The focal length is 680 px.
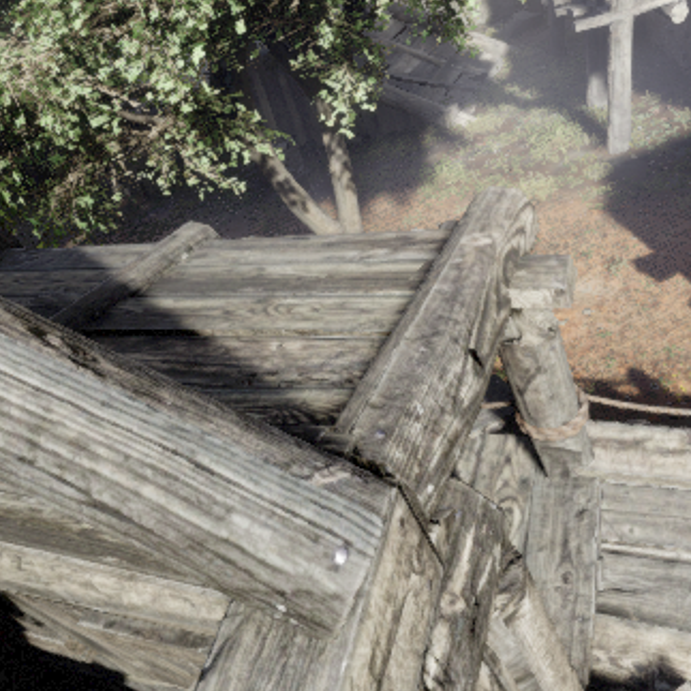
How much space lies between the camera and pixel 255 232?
16.8 meters

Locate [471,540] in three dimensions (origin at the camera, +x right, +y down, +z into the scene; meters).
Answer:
(0.42, 0.64, 2.35)

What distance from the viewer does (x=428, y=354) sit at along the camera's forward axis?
253cm

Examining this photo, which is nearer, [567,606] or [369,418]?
[369,418]

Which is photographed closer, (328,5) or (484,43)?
(328,5)

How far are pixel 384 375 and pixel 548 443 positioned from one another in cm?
309

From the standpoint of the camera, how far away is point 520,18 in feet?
71.4

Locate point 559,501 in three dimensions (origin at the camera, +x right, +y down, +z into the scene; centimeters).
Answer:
(165, 118, 542)

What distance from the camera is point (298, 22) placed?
7.83 metres

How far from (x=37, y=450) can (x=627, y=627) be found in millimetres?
4336

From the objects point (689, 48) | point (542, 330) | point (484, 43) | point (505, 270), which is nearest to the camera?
point (505, 270)

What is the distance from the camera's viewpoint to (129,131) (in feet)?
27.6

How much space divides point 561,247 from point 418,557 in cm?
1095

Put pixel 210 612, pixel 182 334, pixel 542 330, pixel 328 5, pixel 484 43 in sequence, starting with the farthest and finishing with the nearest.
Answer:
pixel 484 43 → pixel 328 5 → pixel 542 330 → pixel 182 334 → pixel 210 612

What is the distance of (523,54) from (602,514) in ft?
59.9

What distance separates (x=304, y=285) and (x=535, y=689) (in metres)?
2.21

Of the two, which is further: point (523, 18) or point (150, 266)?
point (523, 18)

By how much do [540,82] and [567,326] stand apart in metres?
10.7

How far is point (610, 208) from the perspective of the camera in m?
12.5

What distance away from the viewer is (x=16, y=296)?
4644 millimetres

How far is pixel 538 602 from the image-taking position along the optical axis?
2897mm

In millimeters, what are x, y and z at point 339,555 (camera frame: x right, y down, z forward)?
(-16, 503, 1721)

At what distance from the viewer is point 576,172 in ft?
45.7
